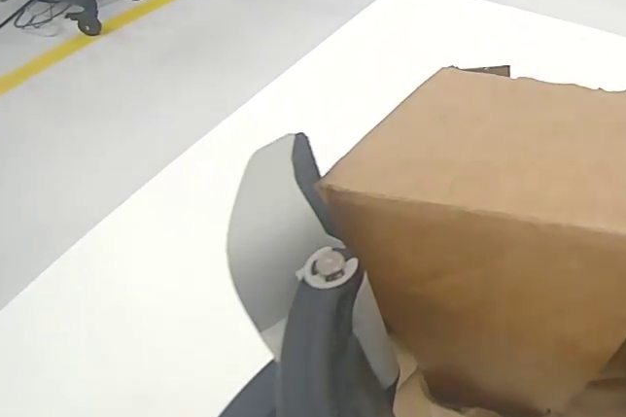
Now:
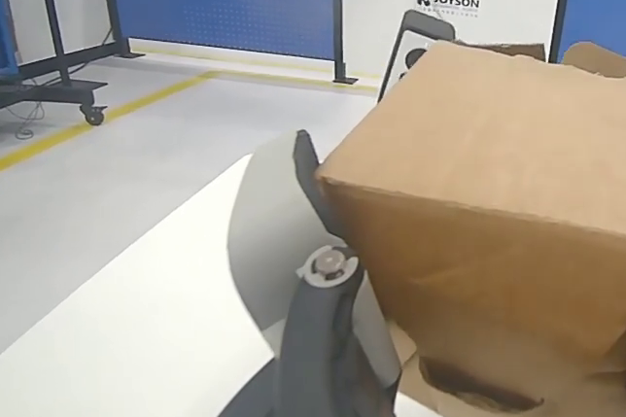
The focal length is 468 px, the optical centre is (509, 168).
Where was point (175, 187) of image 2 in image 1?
[335, 16]
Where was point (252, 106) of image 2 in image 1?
out of view
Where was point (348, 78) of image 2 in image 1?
out of view
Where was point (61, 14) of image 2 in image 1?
out of view
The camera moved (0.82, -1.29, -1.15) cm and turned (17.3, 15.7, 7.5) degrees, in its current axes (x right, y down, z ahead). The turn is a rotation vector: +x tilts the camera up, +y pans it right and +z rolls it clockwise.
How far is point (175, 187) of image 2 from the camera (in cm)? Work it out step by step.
Same point in image 1: (335, 16)
Lens distortion: too large to triangulate
Estimated depth ≈ 173.6 cm
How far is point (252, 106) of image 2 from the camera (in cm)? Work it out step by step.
Same point in image 1: out of view, so can't triangulate
Estimated depth ≈ 260.0 cm
